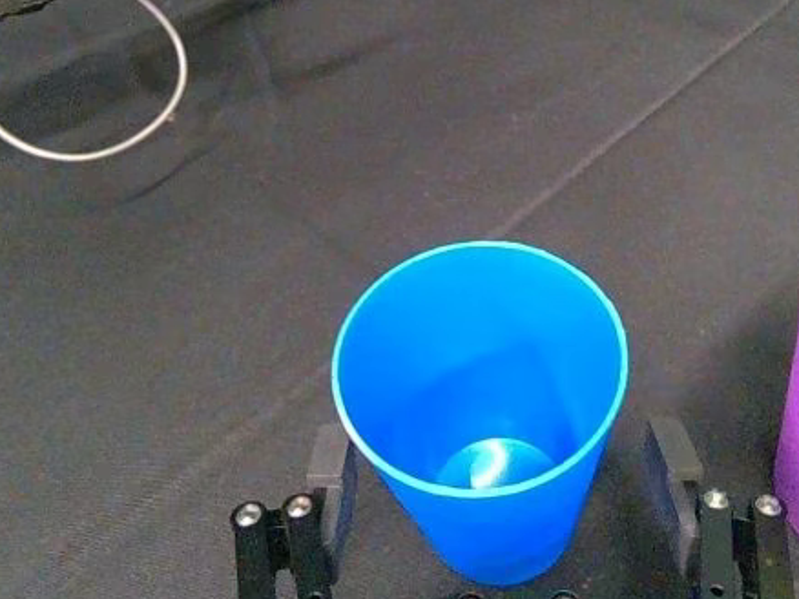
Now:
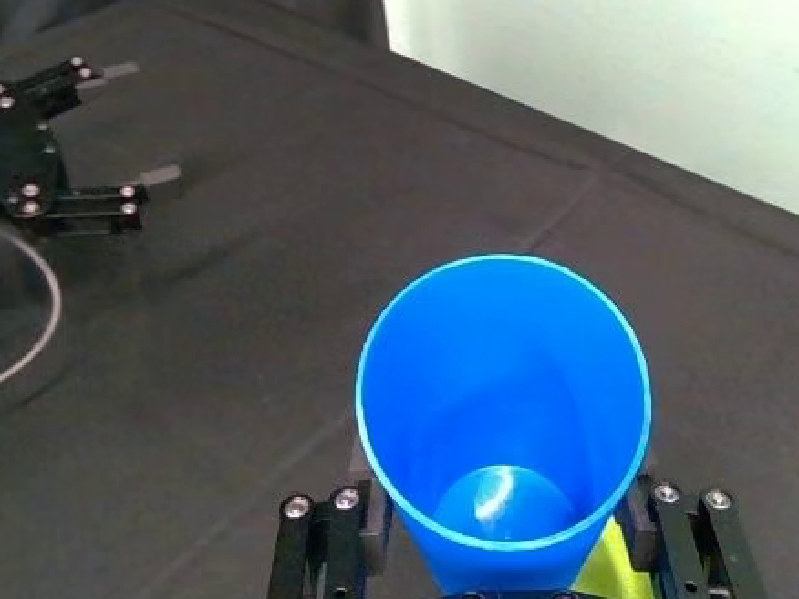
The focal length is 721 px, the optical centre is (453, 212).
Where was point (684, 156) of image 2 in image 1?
out of view
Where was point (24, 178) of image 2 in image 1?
out of view
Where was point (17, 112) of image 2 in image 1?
out of view
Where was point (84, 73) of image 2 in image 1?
out of view
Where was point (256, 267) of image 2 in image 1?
[401, 64]
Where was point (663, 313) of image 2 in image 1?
out of view
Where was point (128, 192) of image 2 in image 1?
out of view
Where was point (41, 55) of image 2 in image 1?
out of view
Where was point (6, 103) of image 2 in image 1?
out of view
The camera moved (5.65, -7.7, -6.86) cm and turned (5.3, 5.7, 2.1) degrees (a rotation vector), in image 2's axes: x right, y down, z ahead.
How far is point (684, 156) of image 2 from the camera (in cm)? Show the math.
Same point in image 1: out of view, so can't triangulate
Depth ≈ 82.9 cm
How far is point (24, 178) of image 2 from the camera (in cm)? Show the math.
Same point in image 1: out of view, so can't triangulate
Depth ≈ 34.1 cm
